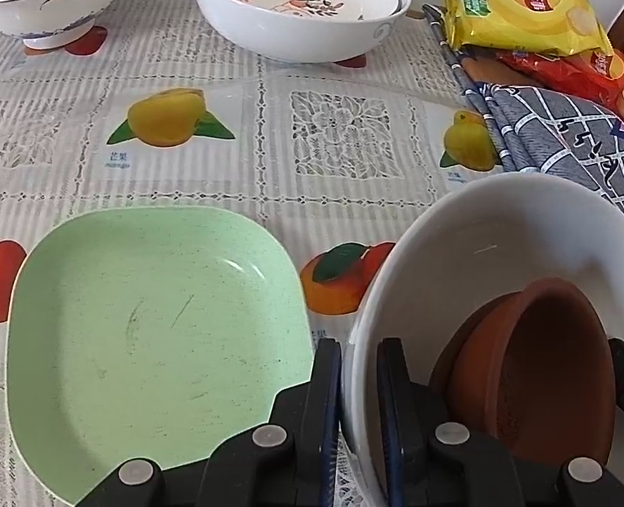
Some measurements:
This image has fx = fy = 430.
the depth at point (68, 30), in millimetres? Roughly 302 millimetres
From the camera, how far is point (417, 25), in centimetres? Roughly 43.8 centimetres
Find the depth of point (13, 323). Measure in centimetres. Roughly 16.3 centimetres
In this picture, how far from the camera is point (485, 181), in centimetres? Roughly 10.9 centimetres
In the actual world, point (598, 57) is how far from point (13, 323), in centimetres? Roughly 59.6 centimetres
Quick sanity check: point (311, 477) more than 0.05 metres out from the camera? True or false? True
